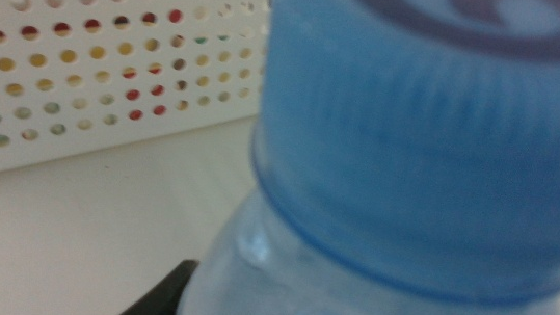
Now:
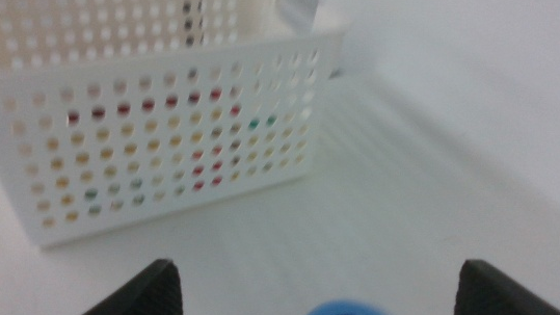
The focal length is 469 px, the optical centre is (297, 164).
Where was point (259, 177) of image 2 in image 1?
[216, 108]
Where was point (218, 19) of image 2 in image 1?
out of view
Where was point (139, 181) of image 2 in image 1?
[55, 104]
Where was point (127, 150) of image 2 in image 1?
[32, 61]
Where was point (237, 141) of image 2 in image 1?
[182, 59]
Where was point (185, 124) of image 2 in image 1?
[108, 29]
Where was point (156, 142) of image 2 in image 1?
[71, 53]
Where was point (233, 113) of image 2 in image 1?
[172, 21]
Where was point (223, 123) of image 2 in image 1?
[161, 32]
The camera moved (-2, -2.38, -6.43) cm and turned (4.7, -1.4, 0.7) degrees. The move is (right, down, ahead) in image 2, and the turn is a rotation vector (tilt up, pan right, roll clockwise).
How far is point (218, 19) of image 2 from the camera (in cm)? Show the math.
In image 1: out of view, so can't triangulate
Depth by eye ≈ 50.1 cm
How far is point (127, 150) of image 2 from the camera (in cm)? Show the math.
In image 1: (32, 61)
Lens distortion: small
Without the rotation = (32, 61) rotated by (-4.7, 1.4, -0.7) degrees = (50, 105)
Disparity in x = 50 − 127 = -77 px
Pixels from centre = 50 − 297 = -247 px
Depth = (focal length × move right − pixels from centre × move ahead) ÷ disparity = (469 × (-2) − (-247) × (-6.43)) ÷ (-77) = (-938 − 1588.21) ÷ (-77) = -2526.21 ÷ (-77) = 32.8 cm
